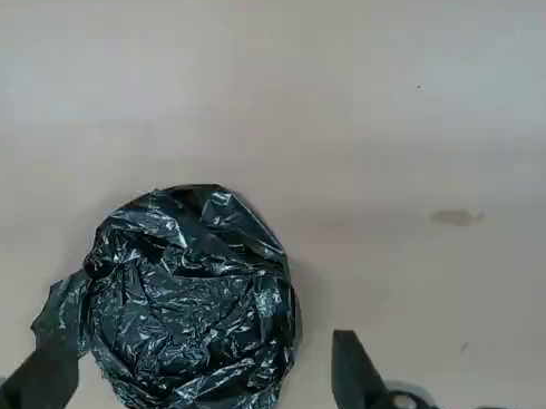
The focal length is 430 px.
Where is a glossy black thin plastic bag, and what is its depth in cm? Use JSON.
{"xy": [179, 301], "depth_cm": 63.5}
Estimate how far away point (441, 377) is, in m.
0.662
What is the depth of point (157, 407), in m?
0.646
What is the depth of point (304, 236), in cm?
62.8
